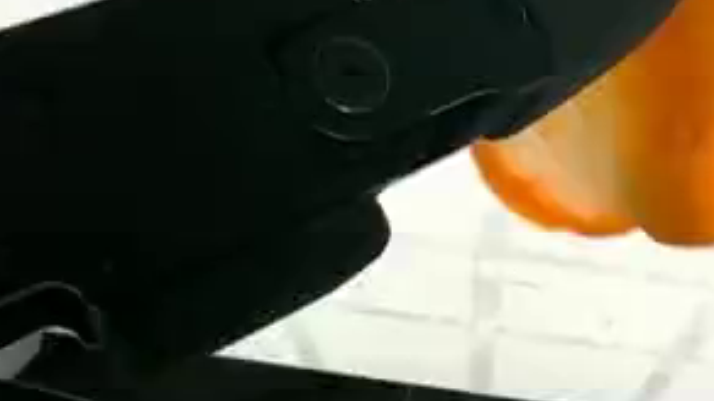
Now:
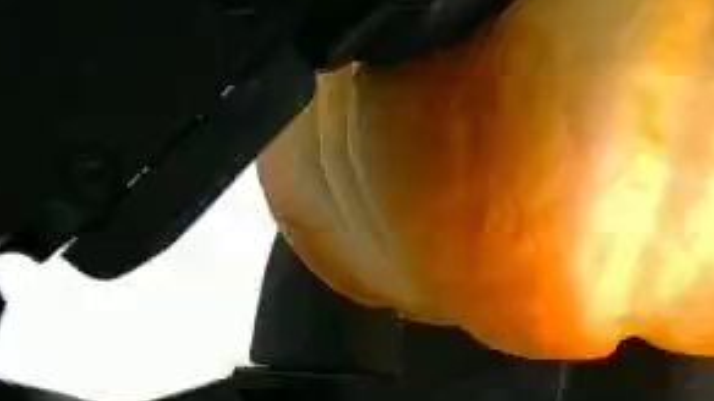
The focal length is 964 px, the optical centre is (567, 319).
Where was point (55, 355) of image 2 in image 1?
[531, 360]
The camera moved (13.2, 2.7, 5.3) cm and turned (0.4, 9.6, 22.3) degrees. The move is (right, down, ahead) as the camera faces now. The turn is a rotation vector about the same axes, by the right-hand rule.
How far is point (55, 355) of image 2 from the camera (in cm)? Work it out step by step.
In image 1: (531, 360)
Lens distortion: small
Without the rotation = (531, 360) rotated by (-0.4, -9.6, -22.3) degrees = (391, 410)
Shift in x = 391 - 55 = 336 px
Pixels from centre = 391 - 567 = -176 px
Depth = (focal length * move right - pixels from centre * move ahead) / shift = (964 * 13.2 - (-176) * 5.3) / 336 = (12724.8 - (-932.8)) / 336 = 13657.6 / 336 = 40.6 cm
